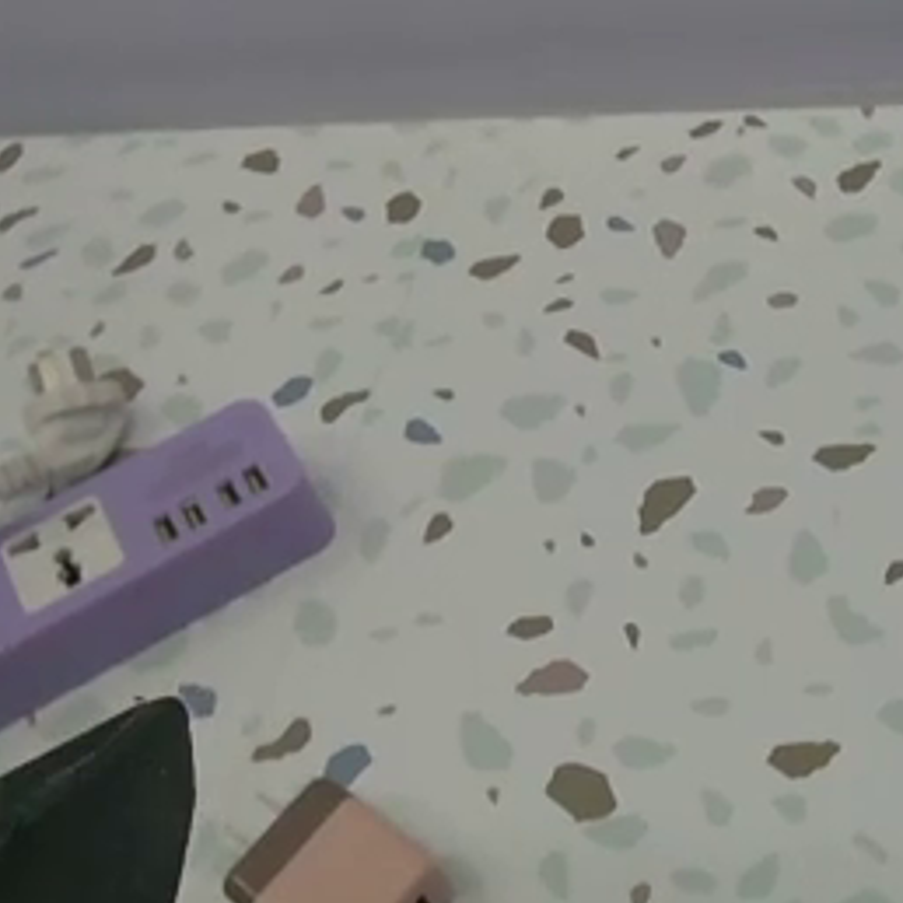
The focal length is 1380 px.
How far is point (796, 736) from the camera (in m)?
0.384
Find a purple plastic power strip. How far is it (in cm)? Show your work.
Position in the image: (15, 617)
Endpoints: (27, 519), (109, 666)
Apparent size = √((109 - 27)² + (666 - 519)²) = 168 px
Physical size ≈ 5.4 cm
Distance = focal length · physical size / apparent size = 1380 · 5.4 / 168 = 44.4 cm
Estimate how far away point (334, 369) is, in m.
0.499
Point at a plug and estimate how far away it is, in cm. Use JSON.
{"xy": [341, 883], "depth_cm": 35.2}
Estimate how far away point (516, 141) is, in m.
0.558
